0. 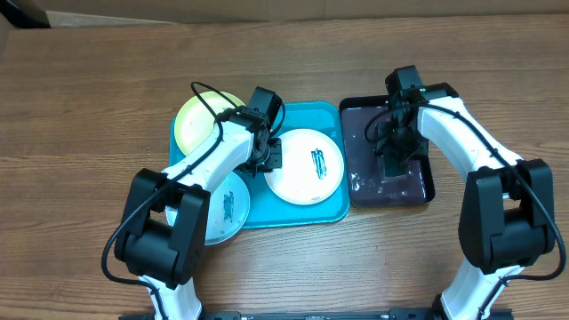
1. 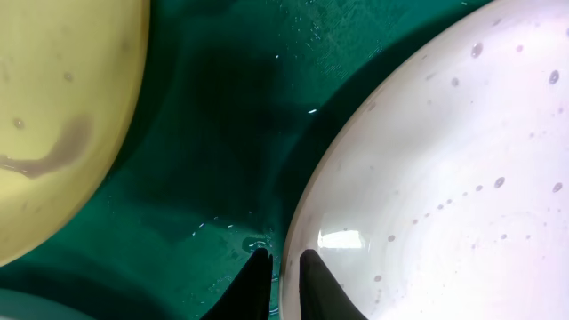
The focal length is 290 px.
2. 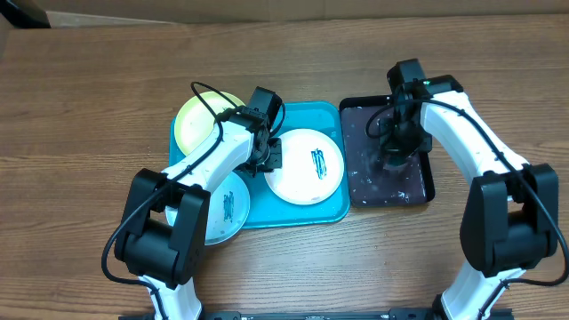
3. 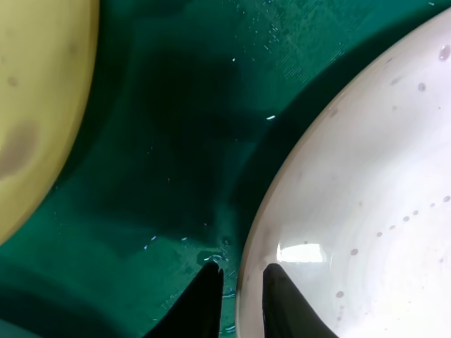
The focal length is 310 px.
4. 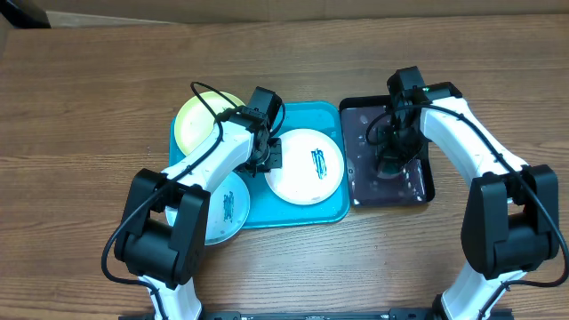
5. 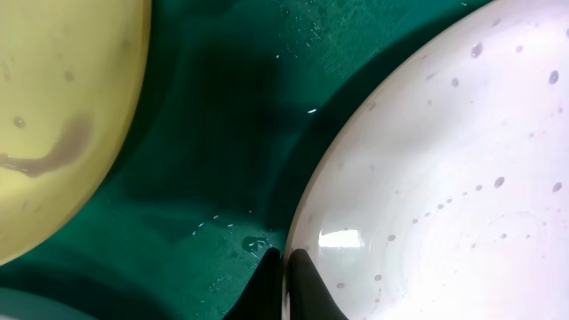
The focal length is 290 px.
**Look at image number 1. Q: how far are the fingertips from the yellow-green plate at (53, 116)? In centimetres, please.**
8.3 centimeters

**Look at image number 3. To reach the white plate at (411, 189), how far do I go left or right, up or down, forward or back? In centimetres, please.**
right: 5.5 centimeters, up: 2.4 centimeters and forward: 1.4 centimeters

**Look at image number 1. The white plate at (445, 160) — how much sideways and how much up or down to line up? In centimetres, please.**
right: 5.5 centimeters and up: 3.0 centimeters

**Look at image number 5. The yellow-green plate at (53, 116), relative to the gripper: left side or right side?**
left

